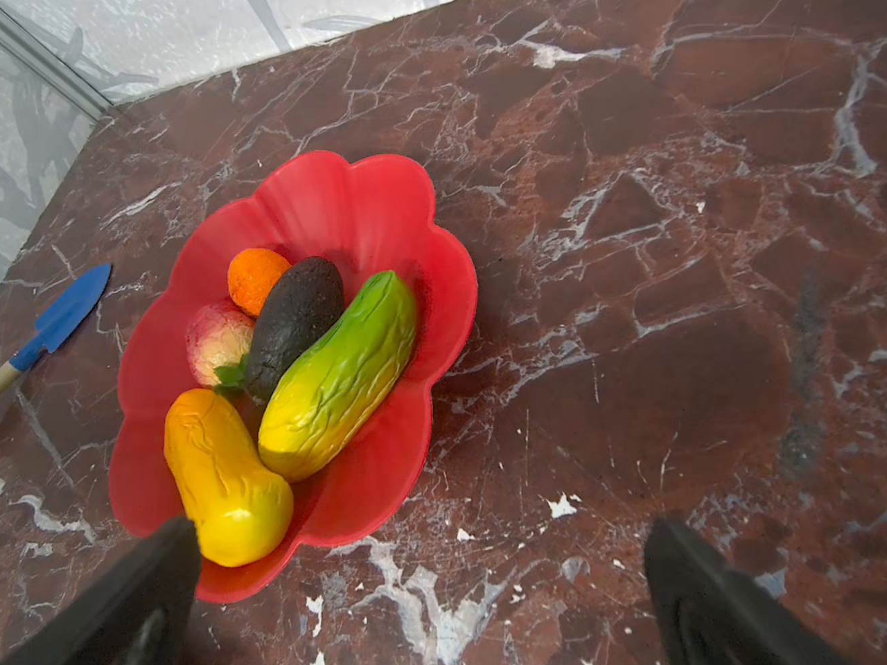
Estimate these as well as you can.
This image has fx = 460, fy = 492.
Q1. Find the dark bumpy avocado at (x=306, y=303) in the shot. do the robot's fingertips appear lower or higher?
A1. lower

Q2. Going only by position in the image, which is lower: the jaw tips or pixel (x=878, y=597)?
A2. pixel (x=878, y=597)

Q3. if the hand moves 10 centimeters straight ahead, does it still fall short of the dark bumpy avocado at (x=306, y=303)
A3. yes

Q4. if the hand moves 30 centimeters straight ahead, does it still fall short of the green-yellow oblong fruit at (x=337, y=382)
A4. no

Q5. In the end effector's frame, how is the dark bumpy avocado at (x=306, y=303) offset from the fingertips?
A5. left: 6.4 centimeters, down: 5.1 centimeters, forward: 18.0 centimeters

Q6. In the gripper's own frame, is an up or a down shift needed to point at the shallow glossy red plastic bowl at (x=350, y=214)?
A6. down

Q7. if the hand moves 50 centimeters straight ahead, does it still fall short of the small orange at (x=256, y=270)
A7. no

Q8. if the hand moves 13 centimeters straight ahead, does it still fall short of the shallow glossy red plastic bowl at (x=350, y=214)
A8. yes

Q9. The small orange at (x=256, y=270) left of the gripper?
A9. yes

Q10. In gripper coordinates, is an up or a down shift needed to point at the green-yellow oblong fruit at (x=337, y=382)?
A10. down

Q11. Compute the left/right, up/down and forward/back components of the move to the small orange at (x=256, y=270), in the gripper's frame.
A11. left: 10.7 centimeters, down: 5.0 centimeters, forward: 22.2 centimeters

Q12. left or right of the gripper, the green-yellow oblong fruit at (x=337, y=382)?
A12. left

